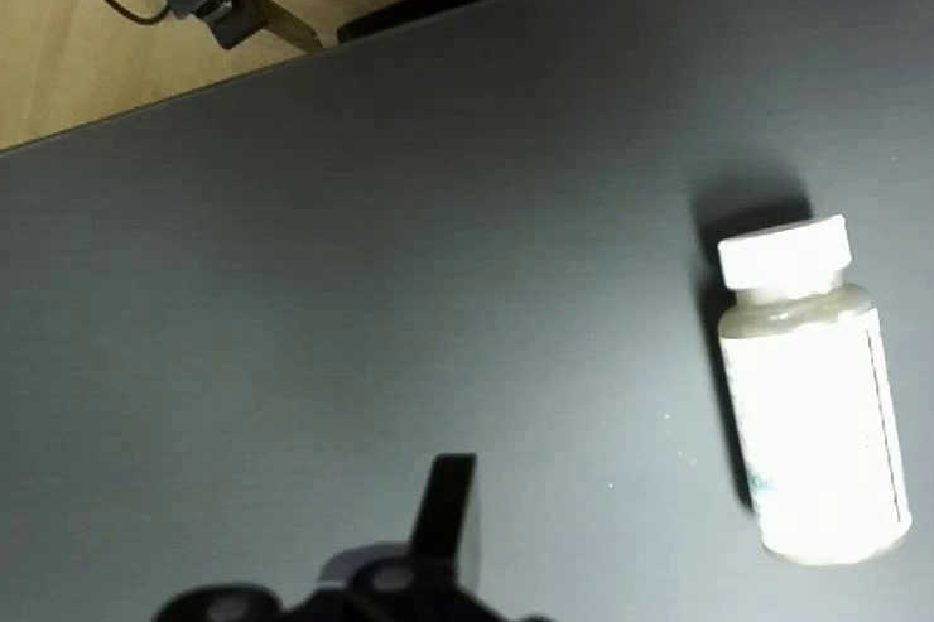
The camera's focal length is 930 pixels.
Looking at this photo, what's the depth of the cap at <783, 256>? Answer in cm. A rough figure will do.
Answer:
Close to 29 centimetres.
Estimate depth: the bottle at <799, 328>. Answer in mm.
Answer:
That's 290 millimetres.
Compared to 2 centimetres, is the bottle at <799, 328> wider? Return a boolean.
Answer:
True
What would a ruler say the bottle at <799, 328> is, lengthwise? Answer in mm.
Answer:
It's 110 millimetres long.
